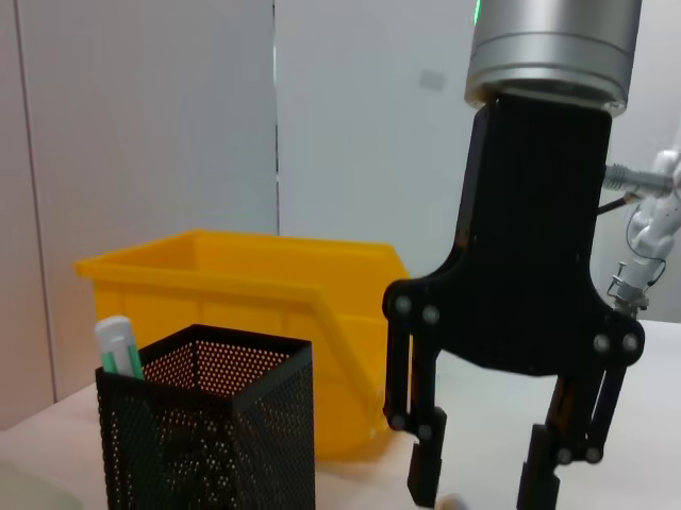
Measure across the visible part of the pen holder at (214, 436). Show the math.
True size ~ 9.8 cm
Edges: (99, 417), (313, 417)
Size in the image = 313 - 99 = 214 px
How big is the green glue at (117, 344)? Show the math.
True size ~ 2.6 cm
Edges: (111, 316), (124, 376)
Size in the image = sqrt((124 - 111)**2 + (376 - 316)**2) = 61 px
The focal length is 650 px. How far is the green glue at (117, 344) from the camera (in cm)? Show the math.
Depth = focal length * true size / size in the image = 650 * 2.6 / 61 = 27.7 cm
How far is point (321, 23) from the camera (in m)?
0.796
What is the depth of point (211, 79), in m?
0.686
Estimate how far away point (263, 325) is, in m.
0.404
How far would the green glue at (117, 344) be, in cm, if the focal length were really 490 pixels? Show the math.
Depth = focal length * true size / size in the image = 490 * 2.6 / 61 = 20.9 cm
